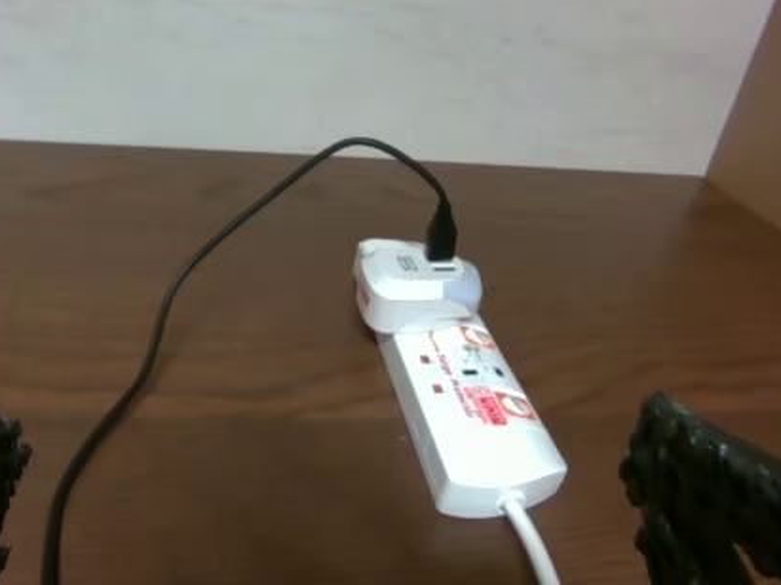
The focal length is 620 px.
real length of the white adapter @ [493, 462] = 15.5 cm
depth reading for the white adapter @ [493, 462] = 28.0 cm
